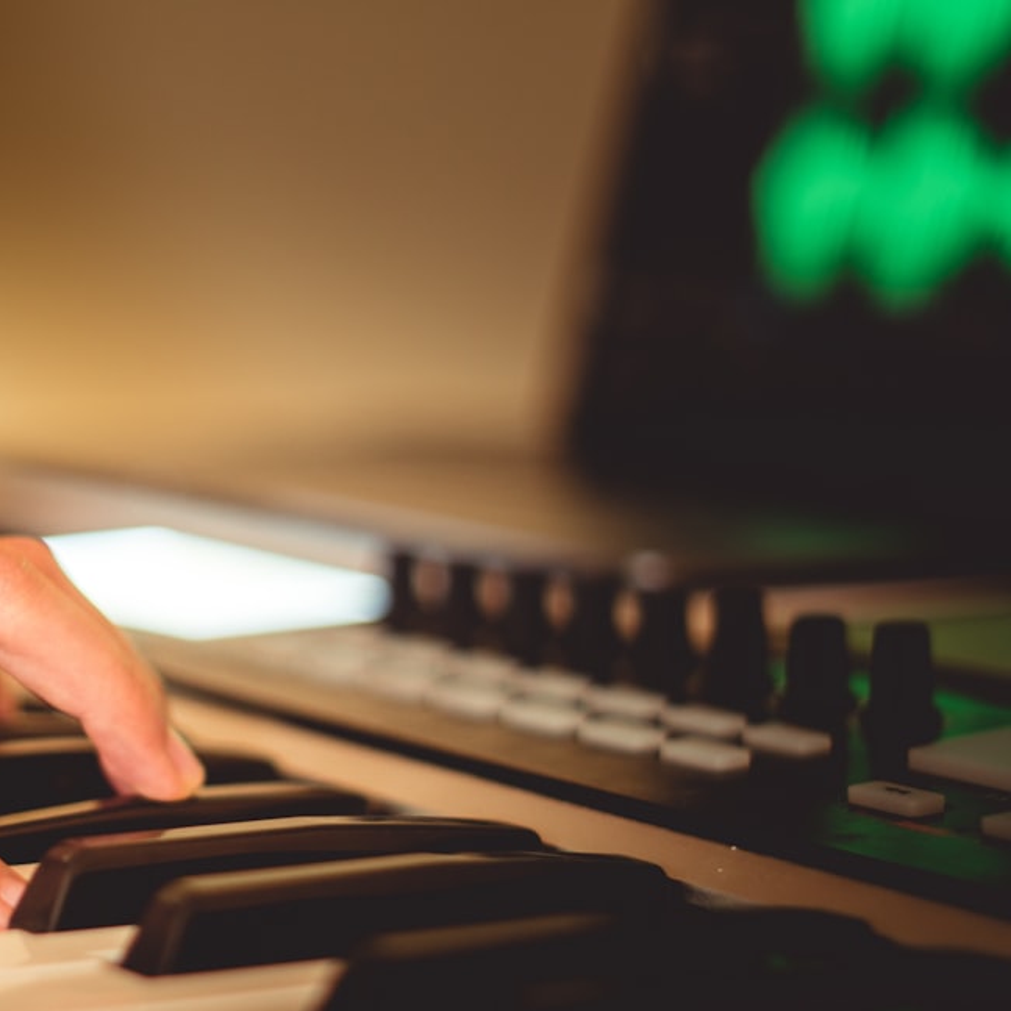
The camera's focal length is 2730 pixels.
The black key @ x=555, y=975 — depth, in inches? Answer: 13.5 inches
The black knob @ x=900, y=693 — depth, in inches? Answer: 17.0 inches
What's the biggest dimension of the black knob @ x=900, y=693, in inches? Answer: 0.9 inches
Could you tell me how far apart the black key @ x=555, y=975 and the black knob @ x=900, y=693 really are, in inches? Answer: 4.5 inches
